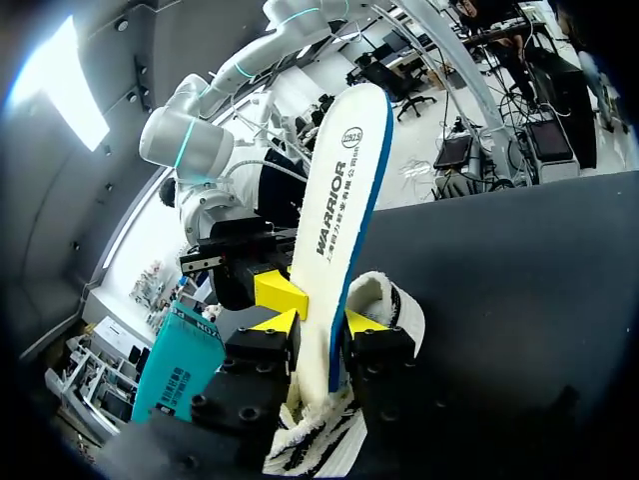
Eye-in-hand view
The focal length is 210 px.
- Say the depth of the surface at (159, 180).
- 319 cm
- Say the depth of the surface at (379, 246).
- 26 cm
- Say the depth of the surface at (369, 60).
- 201 cm
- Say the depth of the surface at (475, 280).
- 14 cm
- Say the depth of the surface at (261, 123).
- 122 cm
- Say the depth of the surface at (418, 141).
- 193 cm
